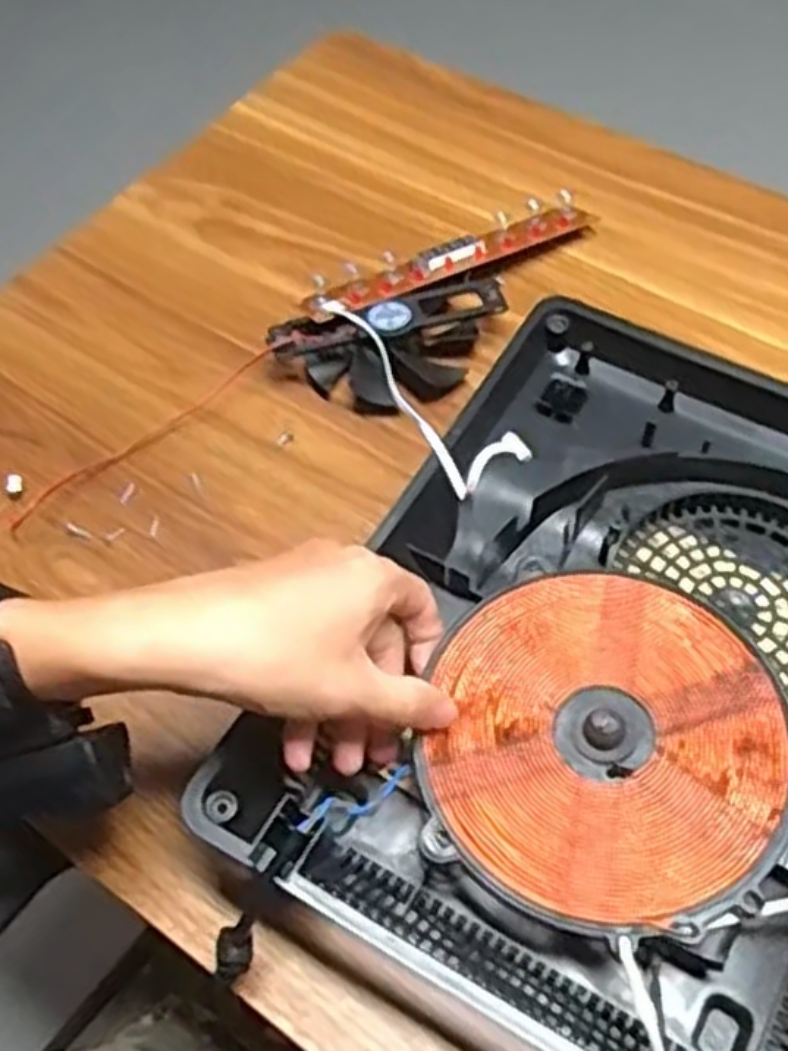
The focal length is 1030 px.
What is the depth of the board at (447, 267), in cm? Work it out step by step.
Endpoints: (305, 312), (585, 211)
Real size ≈ 18.7 cm
Size in pixels = √((585 − 305)² + (312 − 211)²) = 298 px
Depth = focal length × real size / size in pixels = 1030 × 18.7 / 298 = 64.6 cm
